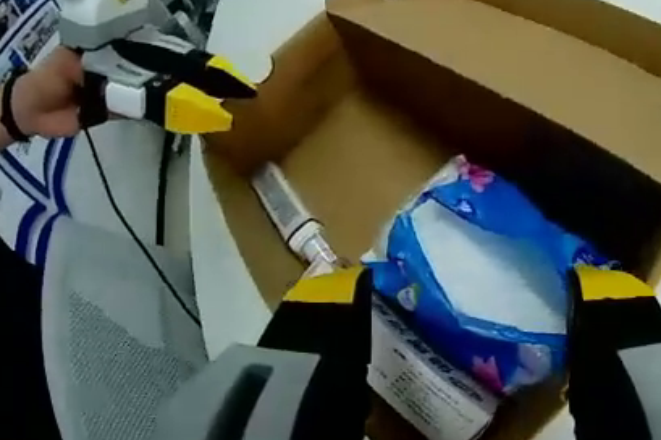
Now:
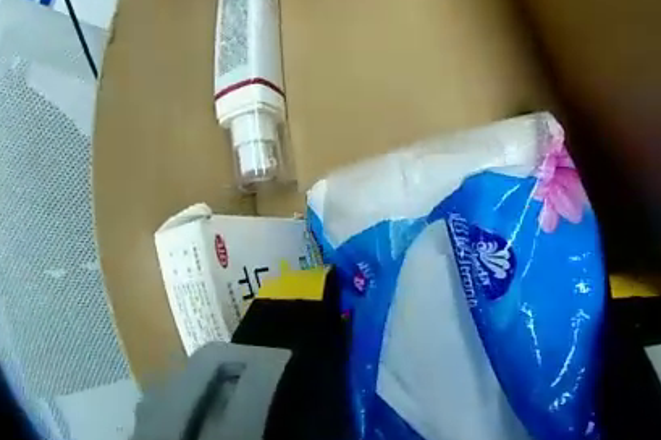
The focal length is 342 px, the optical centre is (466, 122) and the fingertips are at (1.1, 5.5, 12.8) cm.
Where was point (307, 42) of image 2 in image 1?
[324, 196]
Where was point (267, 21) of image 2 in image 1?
[293, 191]
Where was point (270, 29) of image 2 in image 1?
[297, 195]
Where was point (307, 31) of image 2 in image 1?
[321, 191]
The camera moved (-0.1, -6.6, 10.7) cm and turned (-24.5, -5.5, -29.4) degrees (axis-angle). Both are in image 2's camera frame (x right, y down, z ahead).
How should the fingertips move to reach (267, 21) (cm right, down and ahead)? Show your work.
Match in image 1: (293, 191)
Lens distortion: significant, but it mostly cancels in the depth
Corrected for the turn = (293, 191) rotated by (24.5, 5.5, 29.4) degrees = (349, -39)
Shift in x = 349 - 267 = 82 px
Pixels from centre = 349 - 466 = -117 px
Depth = (focal length × move right - pixels from centre × move ahead) / shift = (342 × (-0.1) - (-117) × 10.7) / 82 = (-34.2 - (-1251.9)) / 82 = 1217.7 / 82 = 14.9 cm
Right of the camera ≈ -10.3 cm
Down from the camera ≈ -5.2 cm
From the fingertips = (right, down, depth) - fingertips = (-10.3, -5.2, 14.9) - (1.1, 5.5, 12.8) = (-11.4, -10.7, 2.1) cm
Would the fingertips close on that exact spot? no
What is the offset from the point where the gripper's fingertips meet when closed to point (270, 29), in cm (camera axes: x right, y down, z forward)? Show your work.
Match in image 1: (297, 195)
Lens distortion: significant, but it mostly cancels in the depth
Corrected for the turn = (297, 195) rotated by (24.5, 5.5, 29.4) degrees = (351, -33)
Shift in x = 351 - 270 = 81 px
Pixels from centre = 351 - 466 = -115 px
Depth = (focal length × move right - pixels from centre × move ahead) / shift = (342 × (-0.1) - (-115) × 10.7) / 81 = (-34.2 - (-1230.5)) / 81 = 1196.3 / 81 = 14.8 cm
Right of the camera ≈ -9.9 cm
Down from the camera ≈ -4.7 cm
From the fingertips = (right, down, depth) - fingertips = (-9.9, -4.7, 14.8) - (1.1, 5.5, 12.8) = (-11.0, -10.2, 2.0) cm
Would the fingertips close on that exact spot? no
